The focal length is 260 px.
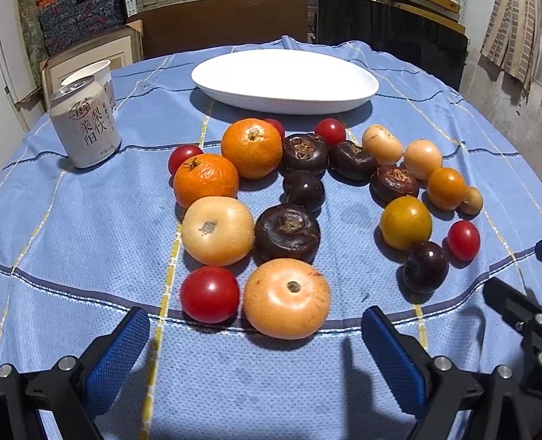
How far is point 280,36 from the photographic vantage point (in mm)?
1056

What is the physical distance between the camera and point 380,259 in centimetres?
16.3

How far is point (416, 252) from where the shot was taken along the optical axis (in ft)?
0.45

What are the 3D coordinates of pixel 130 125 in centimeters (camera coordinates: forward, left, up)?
(27.4, 17.4, 12.3)

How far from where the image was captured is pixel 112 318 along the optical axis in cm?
12.6

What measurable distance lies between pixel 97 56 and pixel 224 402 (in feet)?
4.86

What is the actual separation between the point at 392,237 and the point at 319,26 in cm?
127.2

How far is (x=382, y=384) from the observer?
4.29 inches

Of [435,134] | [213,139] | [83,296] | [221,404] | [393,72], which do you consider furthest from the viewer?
[393,72]

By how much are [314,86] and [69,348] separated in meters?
0.41

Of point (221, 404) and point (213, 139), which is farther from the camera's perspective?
point (213, 139)

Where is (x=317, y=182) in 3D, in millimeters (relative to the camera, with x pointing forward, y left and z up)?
(176, -32, 26)

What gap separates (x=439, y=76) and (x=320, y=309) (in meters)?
2.00

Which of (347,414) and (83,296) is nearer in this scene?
(347,414)

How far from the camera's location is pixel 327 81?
1.167ft

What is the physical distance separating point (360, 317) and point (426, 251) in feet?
0.18

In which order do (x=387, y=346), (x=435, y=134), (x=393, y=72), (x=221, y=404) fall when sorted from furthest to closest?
1. (x=393, y=72)
2. (x=435, y=134)
3. (x=221, y=404)
4. (x=387, y=346)

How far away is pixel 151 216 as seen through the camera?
18.0cm

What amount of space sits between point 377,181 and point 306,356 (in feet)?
0.46

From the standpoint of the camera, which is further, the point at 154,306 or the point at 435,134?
the point at 435,134

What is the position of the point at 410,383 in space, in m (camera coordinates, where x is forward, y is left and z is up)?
(0.061, -0.046, -0.051)

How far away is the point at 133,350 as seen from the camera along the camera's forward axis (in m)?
0.08

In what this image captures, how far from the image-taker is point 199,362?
117mm
